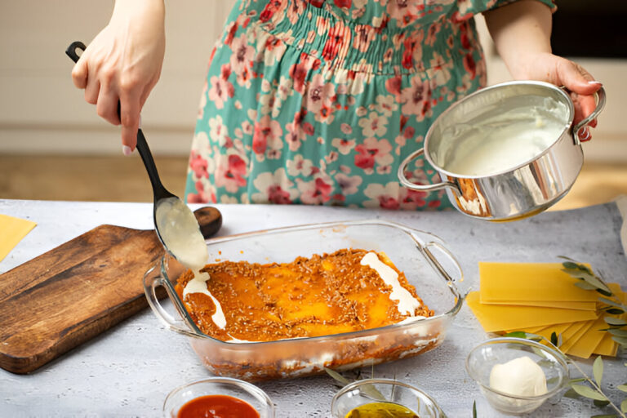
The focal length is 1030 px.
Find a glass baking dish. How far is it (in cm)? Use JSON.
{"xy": [330, 347], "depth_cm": 108.7}
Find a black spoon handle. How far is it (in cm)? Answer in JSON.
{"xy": [140, 137], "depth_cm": 117.7}
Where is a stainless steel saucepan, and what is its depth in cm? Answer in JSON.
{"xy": [505, 149], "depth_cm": 111.8}
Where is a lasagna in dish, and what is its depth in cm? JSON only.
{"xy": [298, 295], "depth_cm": 121.2}
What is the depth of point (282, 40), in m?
1.442
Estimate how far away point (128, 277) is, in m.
1.241
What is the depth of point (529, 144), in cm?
110.5
